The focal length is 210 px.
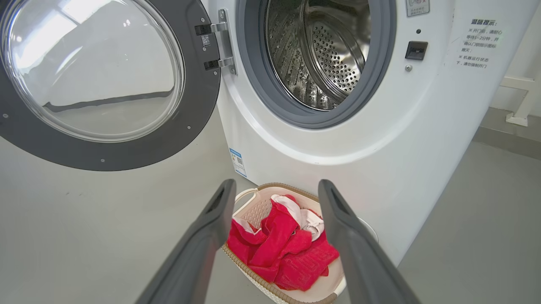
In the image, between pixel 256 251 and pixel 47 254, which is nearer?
pixel 256 251

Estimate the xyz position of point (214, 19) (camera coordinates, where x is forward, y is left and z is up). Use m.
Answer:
(0.492, 0.132, 0.313)

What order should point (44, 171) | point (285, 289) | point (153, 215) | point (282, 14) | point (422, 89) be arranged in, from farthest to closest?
point (44, 171) > point (153, 215) > point (282, 14) > point (285, 289) > point (422, 89)

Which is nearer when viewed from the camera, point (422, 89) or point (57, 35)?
point (422, 89)

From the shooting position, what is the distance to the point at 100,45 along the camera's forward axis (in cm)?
37.5

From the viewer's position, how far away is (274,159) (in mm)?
586

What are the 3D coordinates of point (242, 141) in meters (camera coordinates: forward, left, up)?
(0.667, 0.087, 0.028)

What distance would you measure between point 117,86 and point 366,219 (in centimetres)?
59.3

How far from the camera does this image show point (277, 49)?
1.882ft

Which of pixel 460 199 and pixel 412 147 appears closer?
pixel 412 147

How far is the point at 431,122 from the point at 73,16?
0.590 m

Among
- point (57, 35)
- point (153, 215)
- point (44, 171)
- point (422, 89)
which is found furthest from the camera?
point (44, 171)

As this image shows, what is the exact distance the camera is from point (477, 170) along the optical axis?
28.10 inches

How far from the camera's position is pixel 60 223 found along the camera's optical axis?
71.4 cm

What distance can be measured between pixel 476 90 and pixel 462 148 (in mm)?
78

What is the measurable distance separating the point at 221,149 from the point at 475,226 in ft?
3.110

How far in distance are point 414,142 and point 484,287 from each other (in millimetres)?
438

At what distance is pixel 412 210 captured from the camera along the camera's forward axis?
1.179 feet

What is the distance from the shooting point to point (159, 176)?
88.5 centimetres

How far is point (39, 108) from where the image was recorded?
362mm

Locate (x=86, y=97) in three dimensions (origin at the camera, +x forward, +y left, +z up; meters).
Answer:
(0.397, 0.361, 0.103)

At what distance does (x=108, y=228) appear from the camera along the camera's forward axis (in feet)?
2.228

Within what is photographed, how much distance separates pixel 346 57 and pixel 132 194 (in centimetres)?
91.8
